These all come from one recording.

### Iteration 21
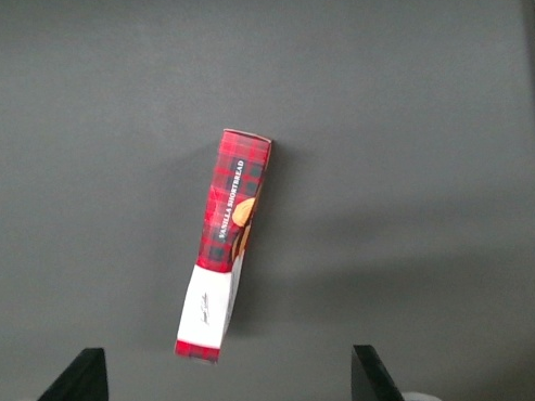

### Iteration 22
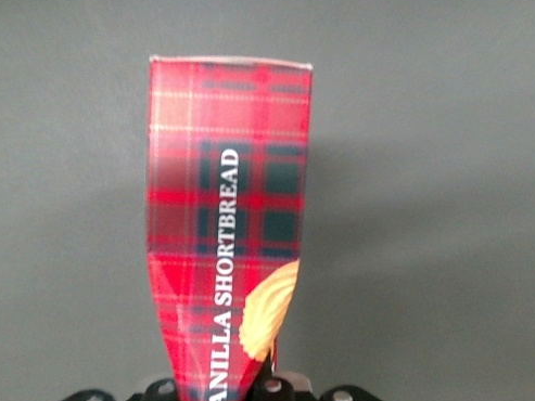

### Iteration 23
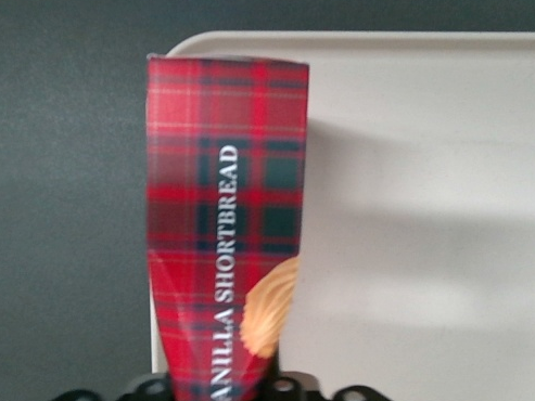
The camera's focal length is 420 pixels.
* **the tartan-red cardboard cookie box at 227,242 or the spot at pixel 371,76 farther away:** the spot at pixel 371,76
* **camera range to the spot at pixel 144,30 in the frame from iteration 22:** 30.9 centimeters
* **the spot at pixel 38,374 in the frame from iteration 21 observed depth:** 48.6 centimeters
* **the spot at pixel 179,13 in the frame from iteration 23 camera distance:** 21.0 centimeters
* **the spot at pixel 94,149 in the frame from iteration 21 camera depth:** 45.0 centimeters
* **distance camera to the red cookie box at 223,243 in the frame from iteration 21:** 34.7 centimeters
